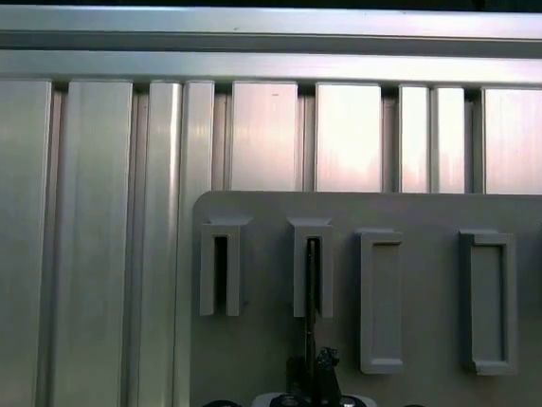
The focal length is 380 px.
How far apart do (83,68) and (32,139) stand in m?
0.041

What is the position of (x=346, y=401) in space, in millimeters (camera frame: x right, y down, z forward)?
(24, 62, 118)

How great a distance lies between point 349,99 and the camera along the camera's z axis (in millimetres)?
175

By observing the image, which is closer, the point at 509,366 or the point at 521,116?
the point at 509,366

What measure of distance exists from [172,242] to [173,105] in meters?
0.063

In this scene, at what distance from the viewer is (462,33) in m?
0.175

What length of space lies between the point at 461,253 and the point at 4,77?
0.225 m

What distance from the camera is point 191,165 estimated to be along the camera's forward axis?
173 mm

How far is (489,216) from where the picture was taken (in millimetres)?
168

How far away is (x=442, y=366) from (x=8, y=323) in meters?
0.198

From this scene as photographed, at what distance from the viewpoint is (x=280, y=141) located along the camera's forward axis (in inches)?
6.85

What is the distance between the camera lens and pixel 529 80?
17.6 centimetres

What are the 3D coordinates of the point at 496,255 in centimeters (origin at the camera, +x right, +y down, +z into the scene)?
(9.6, 2.2, 15.9)

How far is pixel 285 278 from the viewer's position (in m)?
0.166

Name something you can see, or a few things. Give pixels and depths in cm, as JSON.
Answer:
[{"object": "holder", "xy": [423, 327], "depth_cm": 16.7}]

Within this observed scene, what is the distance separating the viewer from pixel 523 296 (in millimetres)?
168
